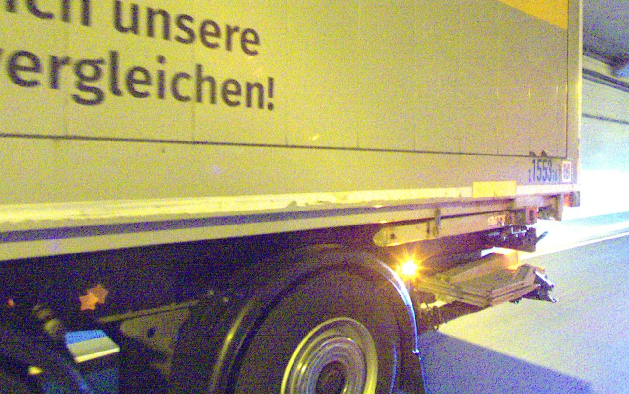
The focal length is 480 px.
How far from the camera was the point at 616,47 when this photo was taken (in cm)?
1238

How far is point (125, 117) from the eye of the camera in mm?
1478

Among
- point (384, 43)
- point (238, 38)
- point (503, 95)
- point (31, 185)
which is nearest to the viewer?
point (31, 185)

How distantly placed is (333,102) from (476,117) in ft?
3.53

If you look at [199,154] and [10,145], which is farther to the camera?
[199,154]

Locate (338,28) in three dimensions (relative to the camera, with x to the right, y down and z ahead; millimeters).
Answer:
(109, -741, 2150)

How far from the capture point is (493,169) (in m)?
2.91

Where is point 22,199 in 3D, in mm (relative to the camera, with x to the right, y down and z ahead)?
(-829, 4, 1397)

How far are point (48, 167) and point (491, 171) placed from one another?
7.85ft

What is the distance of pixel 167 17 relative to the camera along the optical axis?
5.96ft

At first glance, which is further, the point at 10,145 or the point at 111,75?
the point at 111,75

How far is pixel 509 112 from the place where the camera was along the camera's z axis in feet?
9.93

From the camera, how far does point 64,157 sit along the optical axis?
1.39 meters

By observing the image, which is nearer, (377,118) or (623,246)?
(377,118)

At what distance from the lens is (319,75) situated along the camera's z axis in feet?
6.27

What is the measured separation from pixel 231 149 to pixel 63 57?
592 mm

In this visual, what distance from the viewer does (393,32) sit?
91.0 inches

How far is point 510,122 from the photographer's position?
300cm

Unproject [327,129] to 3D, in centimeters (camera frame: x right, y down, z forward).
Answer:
(5, -27, 198)

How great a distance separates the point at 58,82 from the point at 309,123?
34.8 inches

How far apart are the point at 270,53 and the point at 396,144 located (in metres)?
0.87

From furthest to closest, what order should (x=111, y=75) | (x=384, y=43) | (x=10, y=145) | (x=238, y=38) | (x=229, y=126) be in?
(x=384, y=43)
(x=238, y=38)
(x=229, y=126)
(x=111, y=75)
(x=10, y=145)

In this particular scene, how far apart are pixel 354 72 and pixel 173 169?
1011 millimetres
